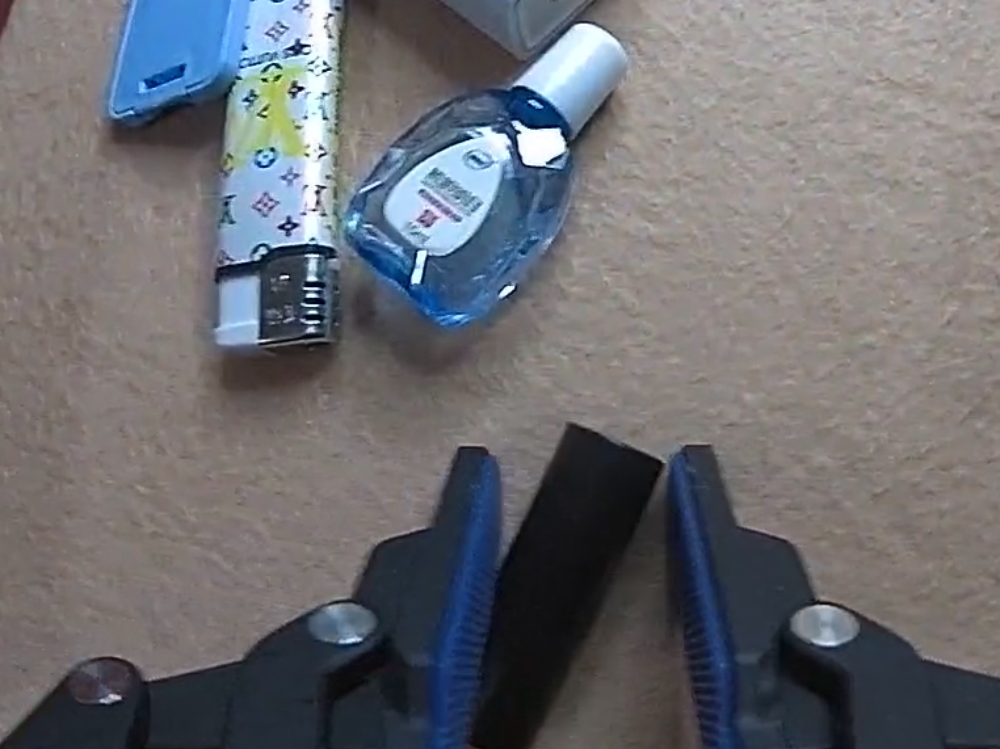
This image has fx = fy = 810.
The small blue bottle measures 0.027 m across.
